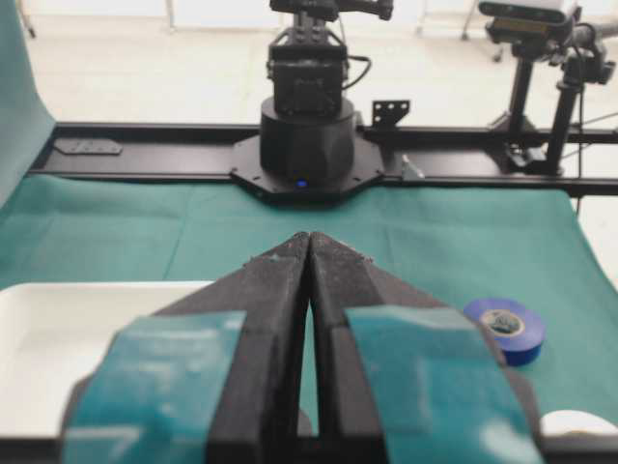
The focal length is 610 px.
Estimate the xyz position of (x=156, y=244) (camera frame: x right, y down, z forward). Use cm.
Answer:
(-16.3, 1.9, 69.5)

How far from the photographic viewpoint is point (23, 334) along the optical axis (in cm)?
9.3

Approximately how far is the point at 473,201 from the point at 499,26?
219 mm

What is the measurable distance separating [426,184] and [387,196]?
0.202 ft

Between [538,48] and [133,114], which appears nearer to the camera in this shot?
[538,48]

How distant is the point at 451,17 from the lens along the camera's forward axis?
13.228 ft

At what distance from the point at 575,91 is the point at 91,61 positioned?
3277 millimetres

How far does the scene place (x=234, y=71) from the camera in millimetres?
3465

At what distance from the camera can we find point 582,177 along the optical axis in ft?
2.792

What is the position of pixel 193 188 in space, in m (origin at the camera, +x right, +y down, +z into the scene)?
(-0.142, -0.051, 0.809)

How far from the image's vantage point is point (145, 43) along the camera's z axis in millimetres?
3905

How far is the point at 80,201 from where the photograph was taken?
762mm

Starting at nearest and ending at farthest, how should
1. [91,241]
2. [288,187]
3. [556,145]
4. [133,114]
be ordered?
1. [91,241]
2. [288,187]
3. [556,145]
4. [133,114]

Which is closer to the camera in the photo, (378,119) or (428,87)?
(378,119)

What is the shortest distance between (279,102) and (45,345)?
2.268ft

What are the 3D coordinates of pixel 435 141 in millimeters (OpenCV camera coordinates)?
(205, -131, 944)

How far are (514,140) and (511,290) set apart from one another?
87.6 cm

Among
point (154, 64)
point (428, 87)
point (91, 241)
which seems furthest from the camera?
point (154, 64)

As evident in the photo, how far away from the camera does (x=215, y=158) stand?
2.911 feet

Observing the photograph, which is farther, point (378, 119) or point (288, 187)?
point (378, 119)

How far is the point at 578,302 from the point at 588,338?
18 millimetres

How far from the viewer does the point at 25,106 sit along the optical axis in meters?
0.852

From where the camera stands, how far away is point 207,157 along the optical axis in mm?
890
